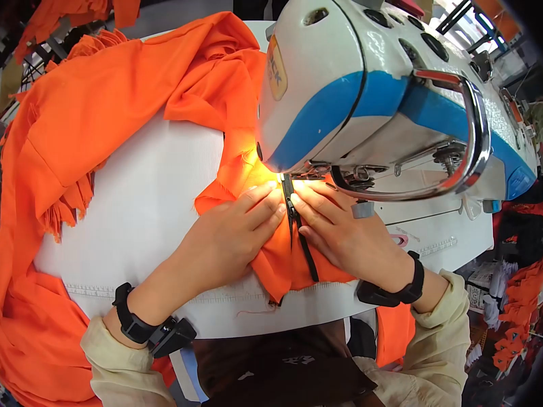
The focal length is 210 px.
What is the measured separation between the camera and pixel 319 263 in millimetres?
246

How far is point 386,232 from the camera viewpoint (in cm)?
21.0

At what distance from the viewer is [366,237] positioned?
19.9cm

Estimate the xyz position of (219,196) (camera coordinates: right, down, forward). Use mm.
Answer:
(-58, -8, 230)

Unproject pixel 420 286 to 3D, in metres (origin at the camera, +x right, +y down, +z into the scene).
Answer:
(0.182, 0.097, 0.190)

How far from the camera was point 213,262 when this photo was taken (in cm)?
18.5

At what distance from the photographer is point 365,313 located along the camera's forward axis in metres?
0.533

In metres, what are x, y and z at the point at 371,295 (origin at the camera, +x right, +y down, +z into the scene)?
(0.132, 0.118, 0.230)

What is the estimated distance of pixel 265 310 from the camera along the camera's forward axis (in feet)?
0.799

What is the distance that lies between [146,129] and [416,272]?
40.2cm

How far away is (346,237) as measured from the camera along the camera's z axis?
20.6 cm

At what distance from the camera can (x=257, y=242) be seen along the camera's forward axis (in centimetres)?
20.0

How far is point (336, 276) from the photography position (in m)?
0.238
